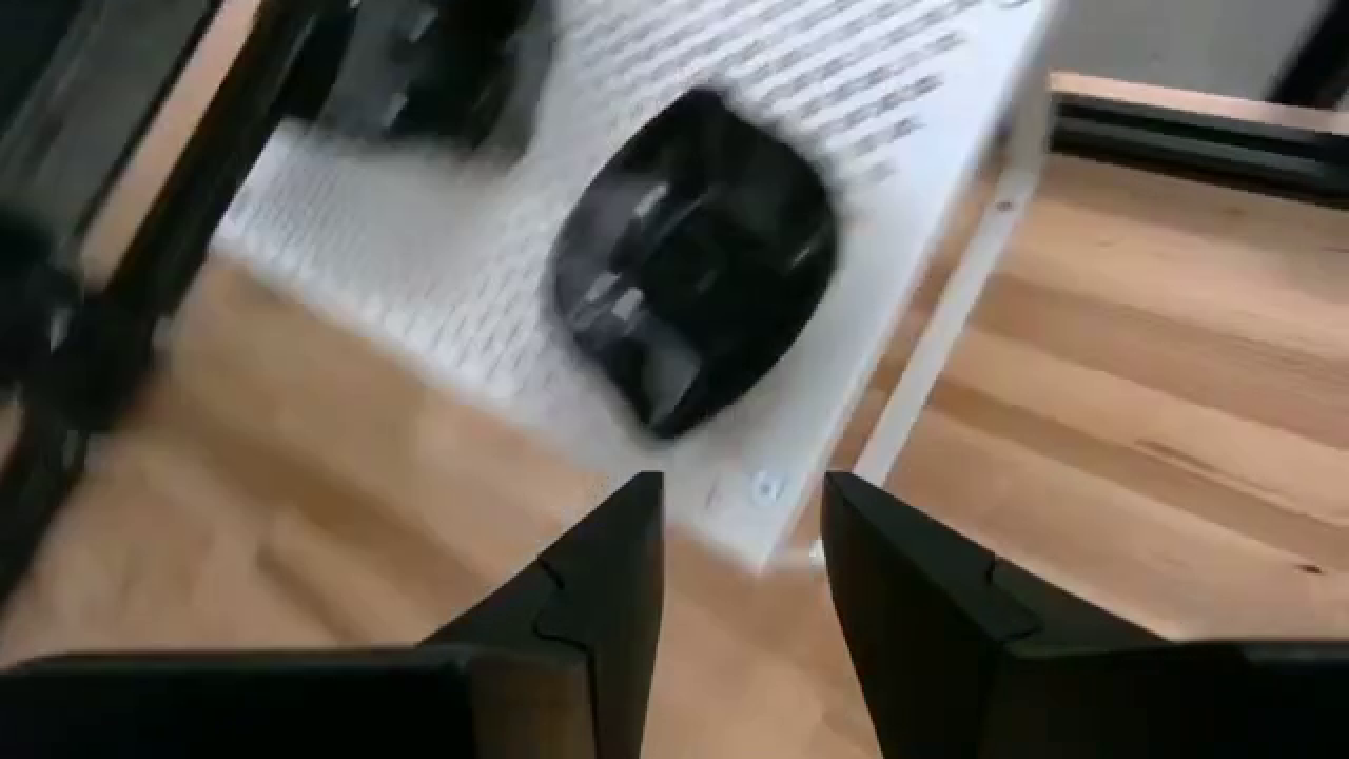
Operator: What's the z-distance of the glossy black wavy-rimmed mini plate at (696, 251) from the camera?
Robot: About 200 millimetres.
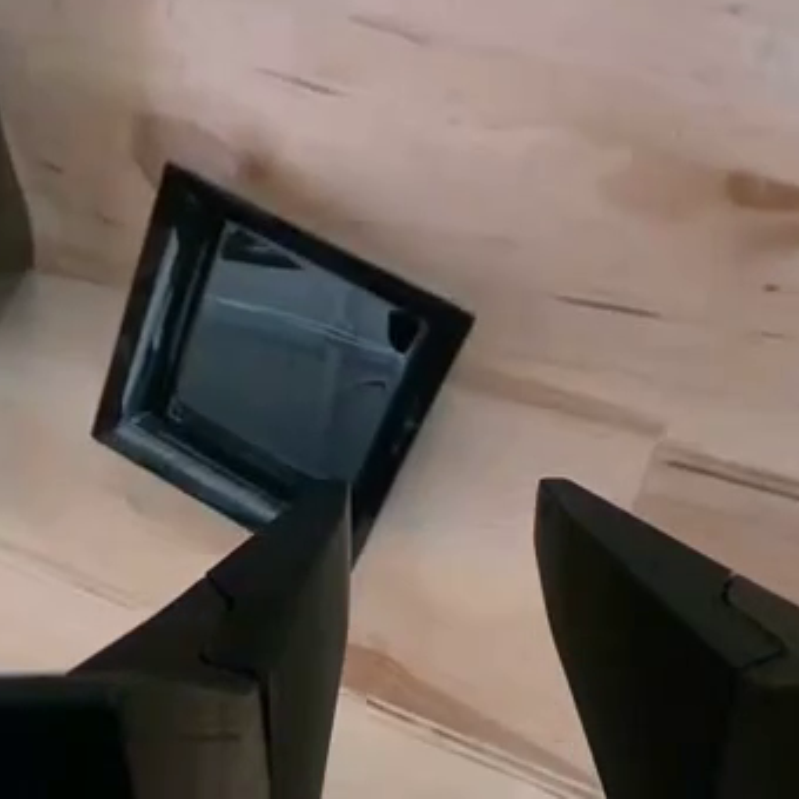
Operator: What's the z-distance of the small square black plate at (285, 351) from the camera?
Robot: About 153 millimetres.
